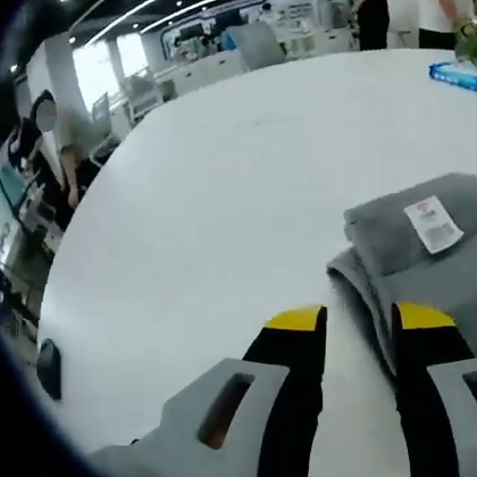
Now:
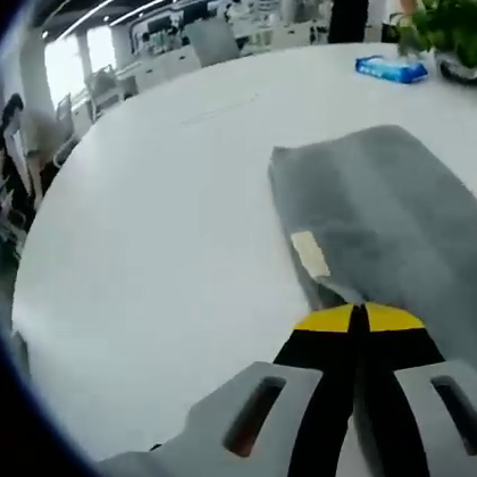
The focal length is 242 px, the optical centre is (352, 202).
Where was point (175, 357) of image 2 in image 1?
[350, 381]
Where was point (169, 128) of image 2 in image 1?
[250, 125]
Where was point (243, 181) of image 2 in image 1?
[380, 180]
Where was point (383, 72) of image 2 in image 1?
[458, 79]
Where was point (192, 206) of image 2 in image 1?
[325, 206]
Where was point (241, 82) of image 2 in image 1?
[315, 82]
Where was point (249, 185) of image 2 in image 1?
[389, 185]
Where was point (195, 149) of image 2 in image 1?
[299, 146]
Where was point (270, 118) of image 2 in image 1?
[374, 119]
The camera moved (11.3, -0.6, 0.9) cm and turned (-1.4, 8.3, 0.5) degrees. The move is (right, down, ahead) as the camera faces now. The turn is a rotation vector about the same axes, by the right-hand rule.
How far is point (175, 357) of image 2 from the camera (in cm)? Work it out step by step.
Same point in image 1: (350, 381)
Lens distortion: too large to triangulate
Depth ≈ 11.2 cm
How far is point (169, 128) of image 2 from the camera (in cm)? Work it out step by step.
Same point in image 1: (250, 125)
Lens distortion: too large to triangulate
Depth ≈ 35.3 cm
